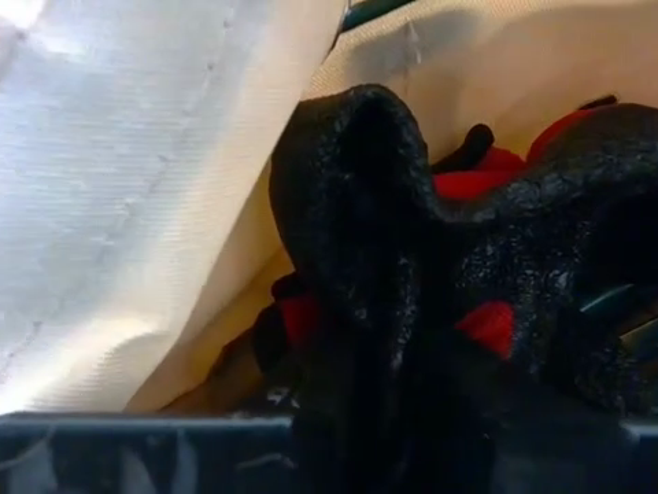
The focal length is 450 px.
Looking through the camera, point x=490, y=309 is about 9.7cm away.
Relative to the camera, point x=388, y=338 sits at a depth of 8.6cm.
Of point x=583, y=380 and point x=172, y=449, the one with the larger depth is point x=583, y=380.
Point x=584, y=129 appears at a camera distance of 11.1cm.
Looking through the camera, point x=390, y=308 is about 8.8cm away.
The direct distance between point x=583, y=380 and point x=490, y=309 works out to 3.1cm.
